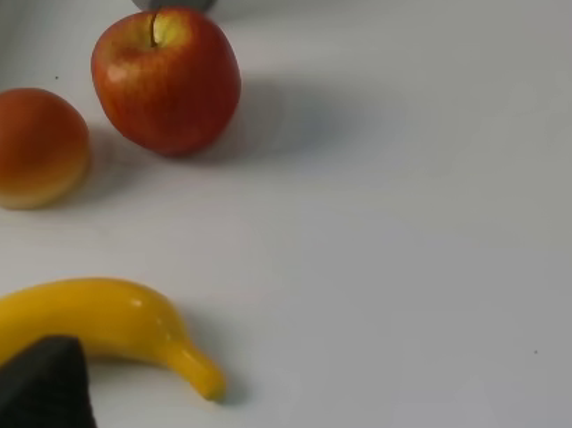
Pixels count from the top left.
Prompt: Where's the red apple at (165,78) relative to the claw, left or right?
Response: Left

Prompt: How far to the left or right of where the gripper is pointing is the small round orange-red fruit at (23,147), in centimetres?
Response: 18.9 cm to the left

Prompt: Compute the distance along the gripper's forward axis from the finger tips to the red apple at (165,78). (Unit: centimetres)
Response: 32.0 cm

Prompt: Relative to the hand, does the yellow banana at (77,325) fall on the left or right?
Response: Left

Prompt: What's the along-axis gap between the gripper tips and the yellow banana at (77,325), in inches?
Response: 8.6 in

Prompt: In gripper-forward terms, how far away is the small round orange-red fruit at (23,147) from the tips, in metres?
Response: 0.300 m

